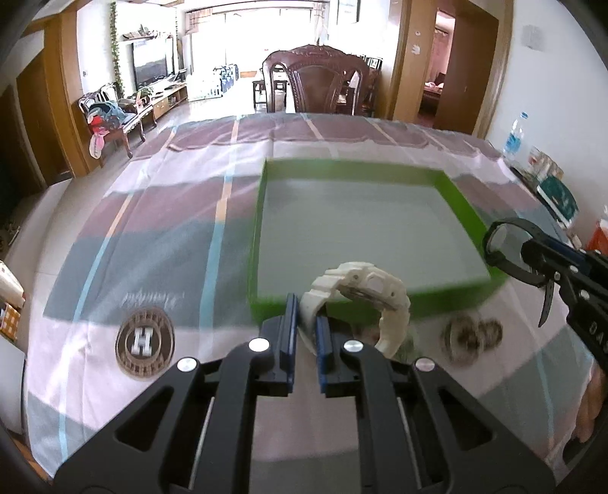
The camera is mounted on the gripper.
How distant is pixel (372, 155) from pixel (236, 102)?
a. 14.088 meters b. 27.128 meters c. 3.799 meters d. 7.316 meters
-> c
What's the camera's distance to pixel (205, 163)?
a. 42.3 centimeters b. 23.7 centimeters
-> a
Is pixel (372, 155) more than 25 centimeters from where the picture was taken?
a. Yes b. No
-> a
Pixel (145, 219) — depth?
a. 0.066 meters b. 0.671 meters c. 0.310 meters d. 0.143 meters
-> c
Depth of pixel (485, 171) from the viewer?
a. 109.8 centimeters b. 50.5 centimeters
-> b
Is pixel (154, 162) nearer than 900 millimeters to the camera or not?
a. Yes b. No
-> a
